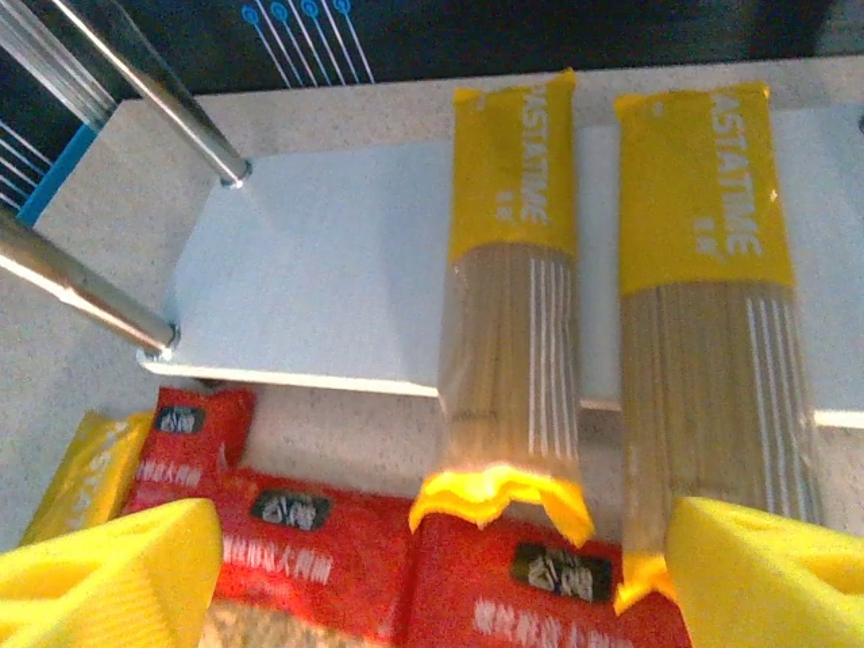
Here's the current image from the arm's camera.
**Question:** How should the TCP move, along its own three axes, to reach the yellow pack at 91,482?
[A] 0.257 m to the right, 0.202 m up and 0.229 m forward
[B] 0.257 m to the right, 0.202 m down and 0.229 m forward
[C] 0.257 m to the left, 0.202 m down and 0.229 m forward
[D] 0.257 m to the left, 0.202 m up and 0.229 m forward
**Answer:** C

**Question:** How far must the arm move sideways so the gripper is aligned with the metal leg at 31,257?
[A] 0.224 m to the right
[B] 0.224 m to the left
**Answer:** B

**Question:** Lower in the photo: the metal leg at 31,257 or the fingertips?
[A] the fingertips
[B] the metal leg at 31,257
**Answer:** A

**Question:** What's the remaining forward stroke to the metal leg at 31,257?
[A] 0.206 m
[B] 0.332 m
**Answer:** A

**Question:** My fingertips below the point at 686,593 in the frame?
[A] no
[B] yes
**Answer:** A

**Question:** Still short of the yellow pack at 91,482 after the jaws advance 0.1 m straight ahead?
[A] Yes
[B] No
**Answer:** A

